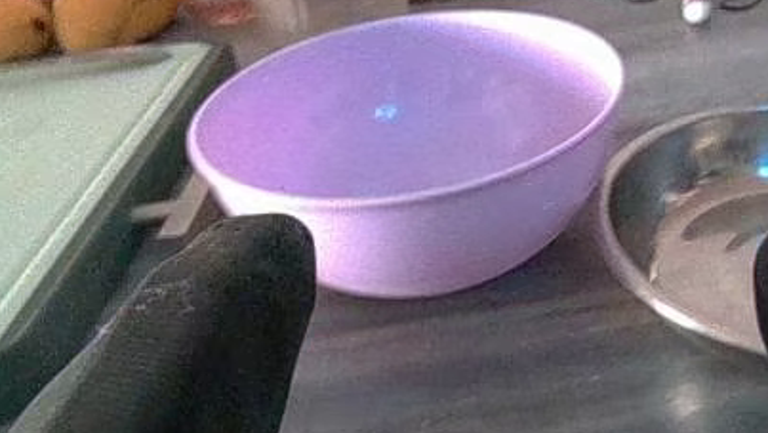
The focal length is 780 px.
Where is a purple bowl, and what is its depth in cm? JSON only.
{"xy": [404, 140], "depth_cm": 30.2}
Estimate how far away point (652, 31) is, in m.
0.435
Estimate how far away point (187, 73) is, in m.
0.412
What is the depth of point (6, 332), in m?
0.236
